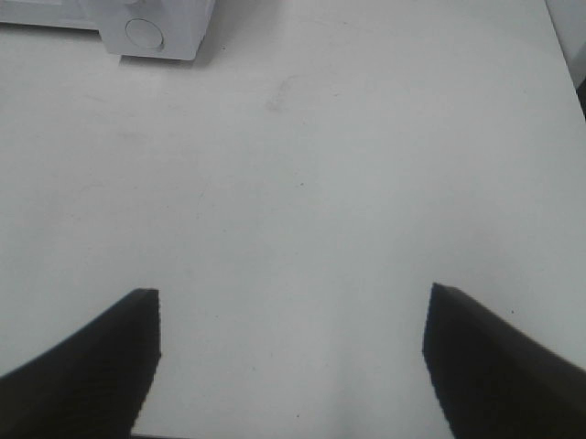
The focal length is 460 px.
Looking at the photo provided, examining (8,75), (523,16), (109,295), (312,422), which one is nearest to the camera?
(312,422)

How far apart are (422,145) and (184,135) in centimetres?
23.1

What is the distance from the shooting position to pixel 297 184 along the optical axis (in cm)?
41.6

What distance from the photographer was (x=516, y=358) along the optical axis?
8.2 cm

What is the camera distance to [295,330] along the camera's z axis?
343 millimetres

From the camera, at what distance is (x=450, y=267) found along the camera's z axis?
37.5 cm

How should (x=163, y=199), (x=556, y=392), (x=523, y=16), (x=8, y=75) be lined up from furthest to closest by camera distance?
(x=523, y=16) > (x=8, y=75) > (x=163, y=199) > (x=556, y=392)

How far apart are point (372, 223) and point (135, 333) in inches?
12.29

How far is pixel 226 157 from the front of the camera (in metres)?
0.431

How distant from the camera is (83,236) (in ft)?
1.257

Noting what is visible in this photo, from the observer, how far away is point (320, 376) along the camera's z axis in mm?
326

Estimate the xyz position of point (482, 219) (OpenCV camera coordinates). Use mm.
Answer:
(165, 16, 400)

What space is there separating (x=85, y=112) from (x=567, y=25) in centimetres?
53.6

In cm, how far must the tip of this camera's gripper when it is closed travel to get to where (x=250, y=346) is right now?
23.1

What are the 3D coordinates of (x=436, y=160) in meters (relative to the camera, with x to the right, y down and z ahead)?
(0.136, -0.039, 0.435)

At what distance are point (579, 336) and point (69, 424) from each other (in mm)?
376

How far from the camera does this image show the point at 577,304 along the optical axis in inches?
14.18

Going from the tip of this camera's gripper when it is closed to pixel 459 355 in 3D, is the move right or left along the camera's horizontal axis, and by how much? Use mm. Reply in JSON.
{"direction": "right", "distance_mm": 36}

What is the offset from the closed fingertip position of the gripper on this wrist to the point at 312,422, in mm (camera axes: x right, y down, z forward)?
(13, 118, 190)

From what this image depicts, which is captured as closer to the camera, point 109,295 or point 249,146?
point 109,295

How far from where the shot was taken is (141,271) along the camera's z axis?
36.8 cm

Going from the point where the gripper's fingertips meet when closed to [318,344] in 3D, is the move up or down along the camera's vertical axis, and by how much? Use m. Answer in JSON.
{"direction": "down", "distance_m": 0.074}

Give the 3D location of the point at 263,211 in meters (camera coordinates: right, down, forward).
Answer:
(-0.026, 0.009, 0.399)

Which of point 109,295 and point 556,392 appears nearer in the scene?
point 556,392

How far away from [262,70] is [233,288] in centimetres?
25.0

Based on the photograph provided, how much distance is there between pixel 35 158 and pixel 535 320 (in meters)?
0.448

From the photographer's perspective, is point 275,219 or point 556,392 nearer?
point 556,392
